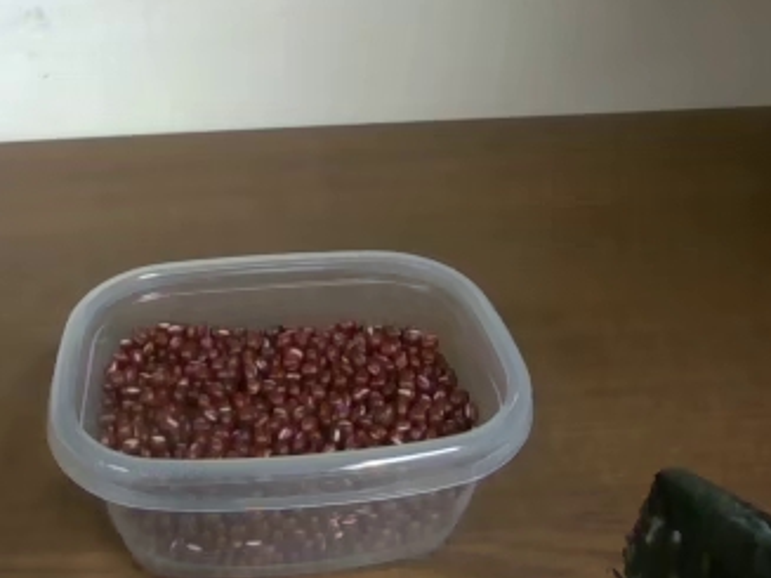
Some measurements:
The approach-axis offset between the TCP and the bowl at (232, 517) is 10.9 cm.
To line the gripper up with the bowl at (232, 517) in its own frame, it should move 1.5 cm to the left and 11.5 cm down.
